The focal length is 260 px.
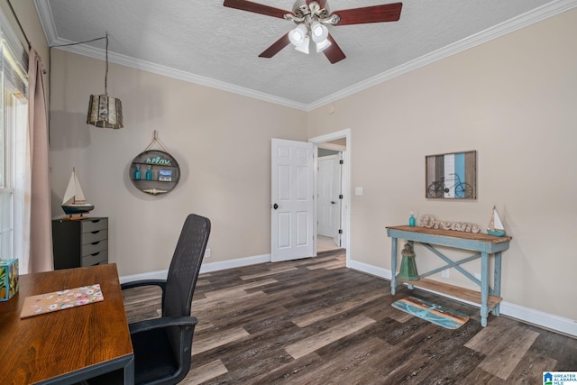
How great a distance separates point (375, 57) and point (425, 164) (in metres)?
1.44

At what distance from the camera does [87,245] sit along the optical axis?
2.64m

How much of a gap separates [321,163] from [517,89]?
480 centimetres

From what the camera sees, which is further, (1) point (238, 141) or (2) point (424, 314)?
(1) point (238, 141)

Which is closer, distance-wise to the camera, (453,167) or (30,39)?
(30,39)

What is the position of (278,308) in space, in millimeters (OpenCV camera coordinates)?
(-107, 1206, 2705)

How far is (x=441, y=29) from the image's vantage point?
262 cm

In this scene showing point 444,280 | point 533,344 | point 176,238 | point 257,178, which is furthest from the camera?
point 257,178

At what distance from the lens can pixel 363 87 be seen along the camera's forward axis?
3.90 meters

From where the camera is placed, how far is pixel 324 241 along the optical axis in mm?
6539

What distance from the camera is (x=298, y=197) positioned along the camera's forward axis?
470 centimetres

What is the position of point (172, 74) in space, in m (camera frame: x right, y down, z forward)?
(-1.58, -1.62, 3.57)

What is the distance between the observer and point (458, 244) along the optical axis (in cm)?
252

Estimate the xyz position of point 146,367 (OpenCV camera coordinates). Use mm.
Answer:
(-600, 739, 1103)

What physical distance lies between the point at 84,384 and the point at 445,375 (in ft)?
6.66

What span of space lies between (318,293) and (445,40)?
3.16 meters

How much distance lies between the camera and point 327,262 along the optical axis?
14.7 ft

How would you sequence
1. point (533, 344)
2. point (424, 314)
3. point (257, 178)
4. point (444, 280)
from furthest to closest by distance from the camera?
point (257, 178)
point (444, 280)
point (424, 314)
point (533, 344)

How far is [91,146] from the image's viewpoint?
10.1ft

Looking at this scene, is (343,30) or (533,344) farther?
(343,30)

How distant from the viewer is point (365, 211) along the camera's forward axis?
12.8 feet

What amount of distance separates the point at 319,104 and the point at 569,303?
3.99 meters

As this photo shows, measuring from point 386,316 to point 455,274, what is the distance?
105 cm
